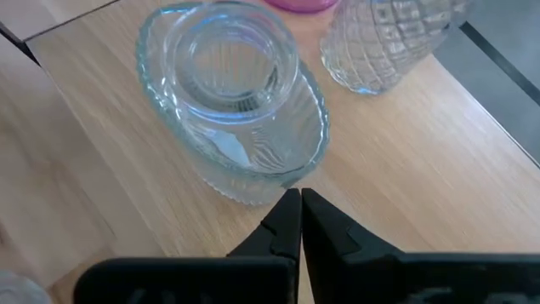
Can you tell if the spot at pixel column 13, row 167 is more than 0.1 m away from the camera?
yep
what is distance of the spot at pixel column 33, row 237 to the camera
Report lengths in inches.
The spot at pixel column 33, row 237 sits about 6.4 in away.
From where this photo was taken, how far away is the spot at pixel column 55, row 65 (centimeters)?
Estimated at 14.7 cm.
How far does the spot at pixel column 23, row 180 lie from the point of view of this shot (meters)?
0.171 m.
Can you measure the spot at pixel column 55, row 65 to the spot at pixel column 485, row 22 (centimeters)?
Looks like 187.2 cm.
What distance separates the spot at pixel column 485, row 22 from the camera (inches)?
Roughly 55.2 in.
